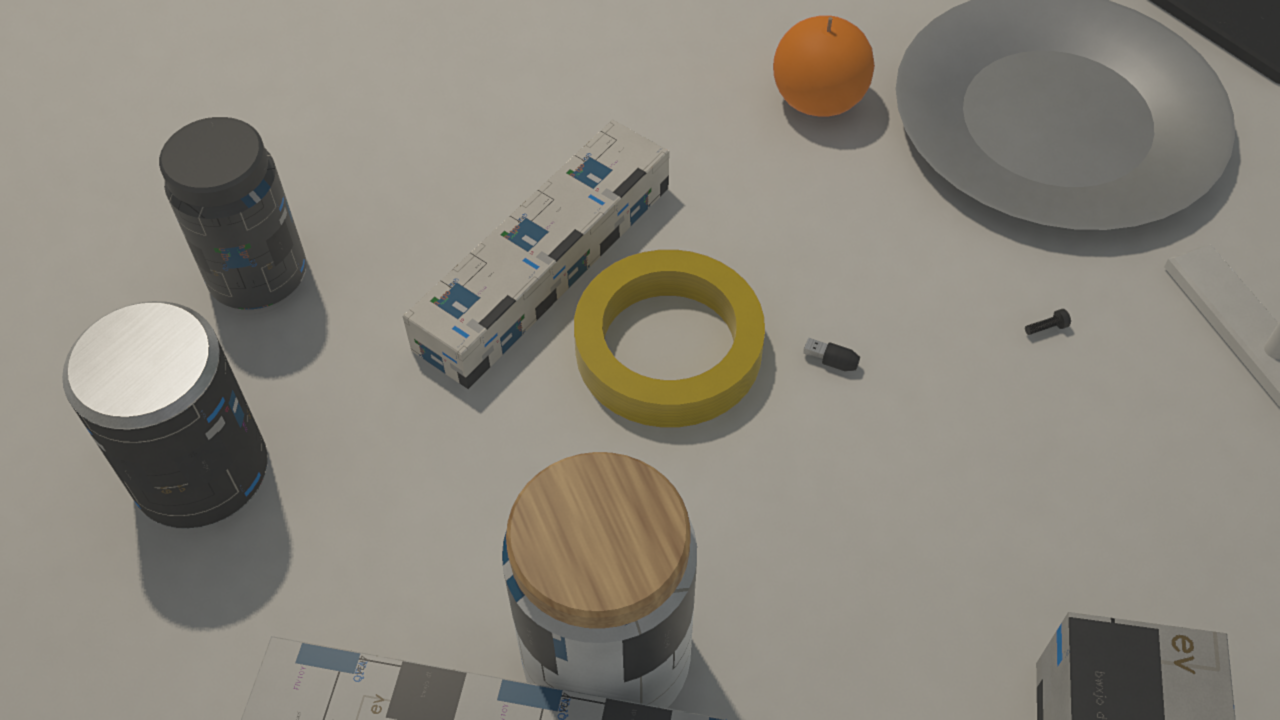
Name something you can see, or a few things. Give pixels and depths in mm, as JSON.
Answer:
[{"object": "plate", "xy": [1065, 111], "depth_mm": 883}, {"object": "can", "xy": [167, 413], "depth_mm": 634}]

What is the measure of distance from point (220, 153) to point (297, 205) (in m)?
0.122

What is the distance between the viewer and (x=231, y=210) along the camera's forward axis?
72.7 cm

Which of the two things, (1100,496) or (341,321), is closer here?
(1100,496)

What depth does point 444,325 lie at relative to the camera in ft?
2.460

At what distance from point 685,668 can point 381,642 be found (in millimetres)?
156

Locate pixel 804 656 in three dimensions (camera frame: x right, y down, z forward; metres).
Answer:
(0.082, 0.148, 0.678)

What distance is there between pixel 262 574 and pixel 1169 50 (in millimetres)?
663

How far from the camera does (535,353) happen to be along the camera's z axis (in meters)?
0.782

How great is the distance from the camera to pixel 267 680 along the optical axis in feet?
1.996

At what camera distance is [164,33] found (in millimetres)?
935

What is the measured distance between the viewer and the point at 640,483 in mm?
577

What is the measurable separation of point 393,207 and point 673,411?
9.32 inches

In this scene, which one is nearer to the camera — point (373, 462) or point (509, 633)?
point (509, 633)

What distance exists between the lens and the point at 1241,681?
2.196 feet

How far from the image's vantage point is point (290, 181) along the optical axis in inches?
33.78

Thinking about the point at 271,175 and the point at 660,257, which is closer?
the point at 271,175

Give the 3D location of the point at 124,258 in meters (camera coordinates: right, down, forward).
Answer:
(-0.314, -0.062, 0.823)
